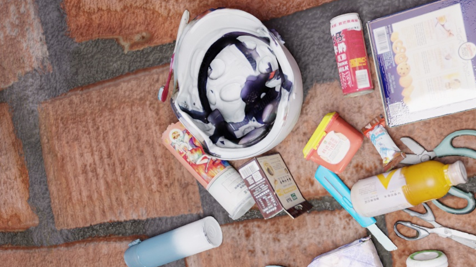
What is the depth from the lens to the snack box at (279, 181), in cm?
91.7
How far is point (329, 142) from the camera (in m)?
0.846
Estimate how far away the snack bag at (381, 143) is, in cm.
86.1
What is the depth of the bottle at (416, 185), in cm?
84.1
